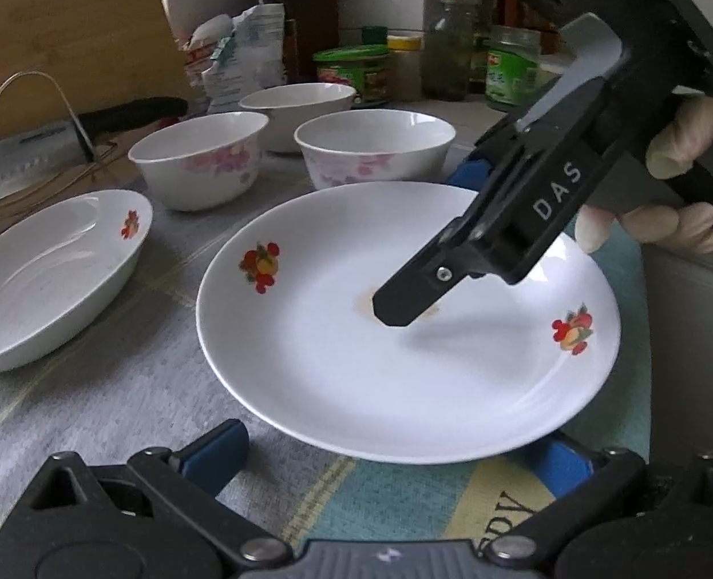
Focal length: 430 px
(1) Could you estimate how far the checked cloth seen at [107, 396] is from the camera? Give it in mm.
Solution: 177
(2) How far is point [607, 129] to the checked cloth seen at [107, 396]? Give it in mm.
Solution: 239
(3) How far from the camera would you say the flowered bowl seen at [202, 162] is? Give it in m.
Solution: 0.271
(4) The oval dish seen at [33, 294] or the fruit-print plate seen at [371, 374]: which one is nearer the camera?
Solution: fruit-print plate
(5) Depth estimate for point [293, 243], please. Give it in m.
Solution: 0.239
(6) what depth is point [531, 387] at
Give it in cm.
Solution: 16.1
